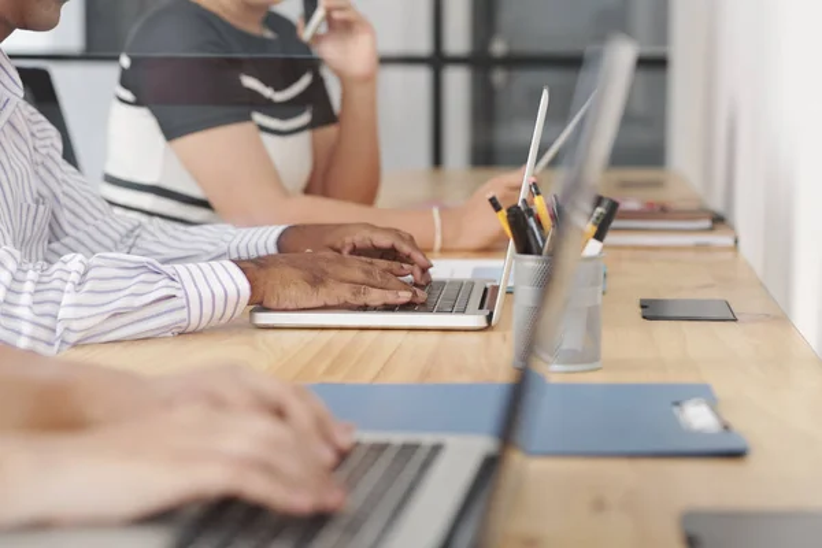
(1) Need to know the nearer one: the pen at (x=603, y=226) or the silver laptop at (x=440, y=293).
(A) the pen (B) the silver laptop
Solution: A
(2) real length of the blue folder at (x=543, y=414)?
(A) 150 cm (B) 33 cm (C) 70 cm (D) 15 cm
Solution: B
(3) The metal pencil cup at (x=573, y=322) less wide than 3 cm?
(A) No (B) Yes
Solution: A
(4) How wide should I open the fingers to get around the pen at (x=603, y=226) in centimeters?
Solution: 1 cm
